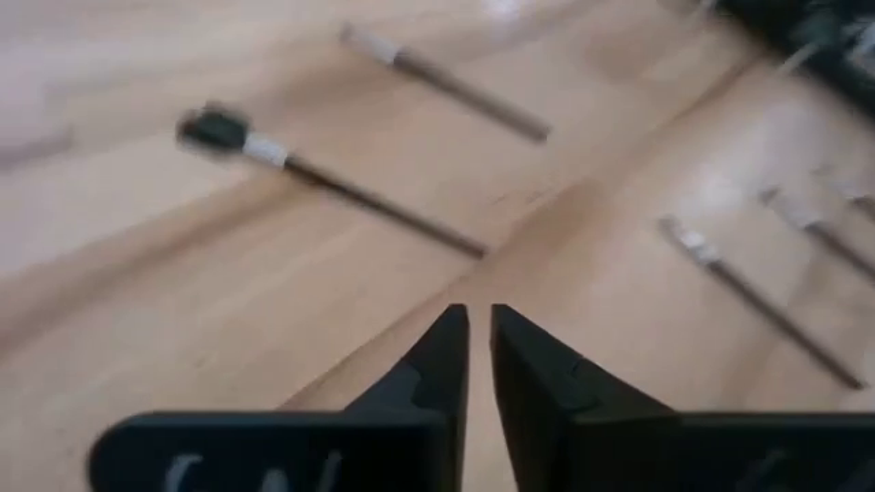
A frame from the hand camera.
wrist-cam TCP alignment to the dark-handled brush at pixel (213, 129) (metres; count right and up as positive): (-0.116, +0.038)
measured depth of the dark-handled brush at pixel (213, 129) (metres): 0.205
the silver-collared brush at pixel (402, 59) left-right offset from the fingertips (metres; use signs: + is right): -0.035
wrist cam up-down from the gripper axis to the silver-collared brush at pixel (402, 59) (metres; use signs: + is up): +0.073
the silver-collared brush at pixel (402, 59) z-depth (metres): 0.273
